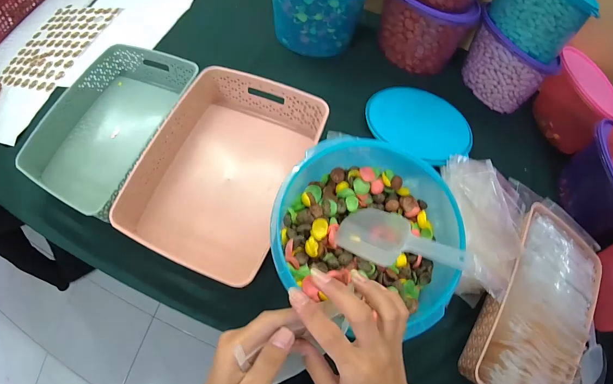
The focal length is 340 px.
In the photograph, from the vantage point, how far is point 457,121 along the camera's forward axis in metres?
0.579

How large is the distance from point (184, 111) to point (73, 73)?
395mm

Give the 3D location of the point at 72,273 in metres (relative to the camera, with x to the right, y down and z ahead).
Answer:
(-0.930, 0.315, 1.072)

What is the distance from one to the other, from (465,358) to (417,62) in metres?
0.560

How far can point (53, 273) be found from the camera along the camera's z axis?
101.0 cm

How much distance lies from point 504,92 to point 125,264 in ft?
2.641

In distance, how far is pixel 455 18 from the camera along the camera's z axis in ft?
1.754

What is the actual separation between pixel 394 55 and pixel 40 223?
2.562 feet

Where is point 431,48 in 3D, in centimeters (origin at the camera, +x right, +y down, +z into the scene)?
(26.0, -28.9, 59.8)

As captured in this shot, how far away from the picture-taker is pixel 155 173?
1.606ft

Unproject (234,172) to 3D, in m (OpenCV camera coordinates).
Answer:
(-0.116, -0.032, 0.533)

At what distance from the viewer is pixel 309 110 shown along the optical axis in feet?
1.794

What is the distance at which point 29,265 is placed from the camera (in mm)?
906

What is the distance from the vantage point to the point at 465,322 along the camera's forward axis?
473 millimetres

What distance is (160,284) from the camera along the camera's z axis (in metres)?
0.461

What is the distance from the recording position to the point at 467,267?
0.420 meters

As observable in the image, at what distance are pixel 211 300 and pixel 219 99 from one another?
1.161 feet

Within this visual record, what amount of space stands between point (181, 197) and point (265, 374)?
14.46 inches
